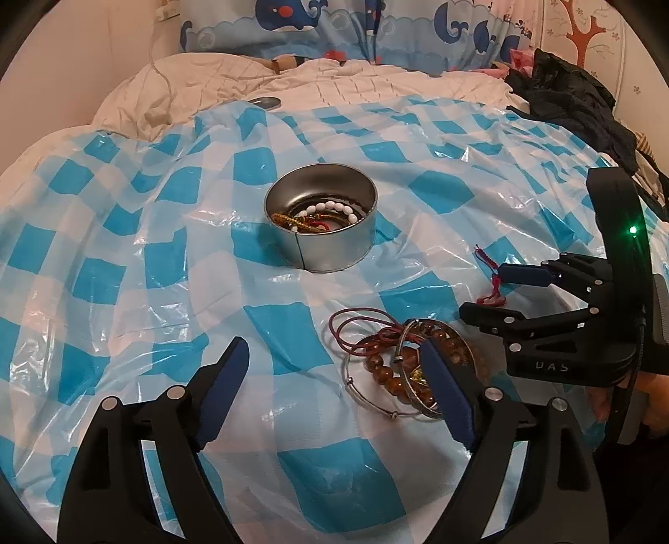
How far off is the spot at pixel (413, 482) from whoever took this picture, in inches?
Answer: 3.8 inches.
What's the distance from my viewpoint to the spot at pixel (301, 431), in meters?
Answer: 0.121 meters.
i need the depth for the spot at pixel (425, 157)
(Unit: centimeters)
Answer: 32.5 centimeters.
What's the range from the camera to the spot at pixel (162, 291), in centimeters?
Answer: 19.5 centimeters.
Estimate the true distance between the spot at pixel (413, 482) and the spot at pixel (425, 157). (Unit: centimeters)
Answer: 36.8 centimeters.
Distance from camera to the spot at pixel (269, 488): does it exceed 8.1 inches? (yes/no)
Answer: No.
